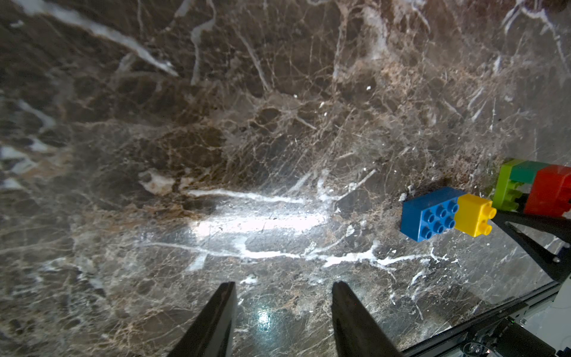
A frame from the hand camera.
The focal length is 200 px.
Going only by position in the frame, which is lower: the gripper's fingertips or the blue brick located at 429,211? the gripper's fingertips
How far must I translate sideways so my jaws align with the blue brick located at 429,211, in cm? right: 13.2 cm
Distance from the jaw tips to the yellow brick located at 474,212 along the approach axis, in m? 0.086 m
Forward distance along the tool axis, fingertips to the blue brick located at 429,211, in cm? 8.6 cm
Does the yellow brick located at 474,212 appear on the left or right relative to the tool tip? right
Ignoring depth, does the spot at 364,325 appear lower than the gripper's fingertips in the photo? yes
